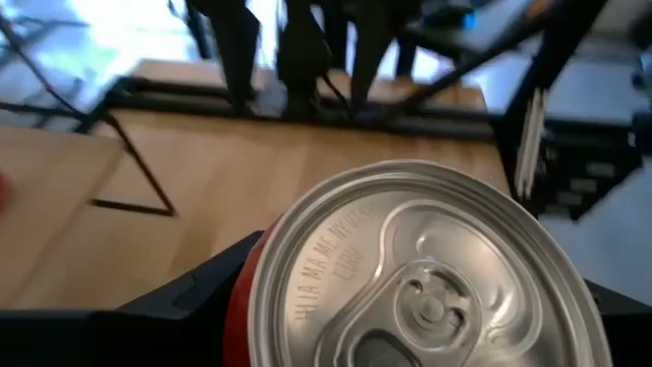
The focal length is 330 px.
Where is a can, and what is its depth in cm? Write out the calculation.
Pixel: (415, 275)
Opposite edges: (258, 263), (571, 263)
Size in pixels = 571 − 258 = 313 px
True size ≈ 6.4 cm
Distance from the camera = focal length × true size ÷ size in pixels = 330 × 6.4 ÷ 313 = 6.7 cm
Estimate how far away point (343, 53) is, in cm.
70.8
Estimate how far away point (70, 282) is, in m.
0.412
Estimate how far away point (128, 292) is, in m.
0.406
